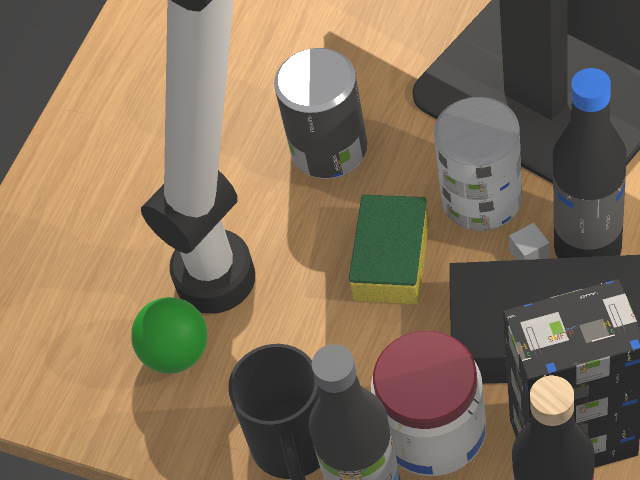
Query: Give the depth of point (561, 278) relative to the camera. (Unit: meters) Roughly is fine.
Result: 1.3
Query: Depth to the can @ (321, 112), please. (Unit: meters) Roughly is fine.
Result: 1.4
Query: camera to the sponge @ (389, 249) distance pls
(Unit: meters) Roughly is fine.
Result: 1.4
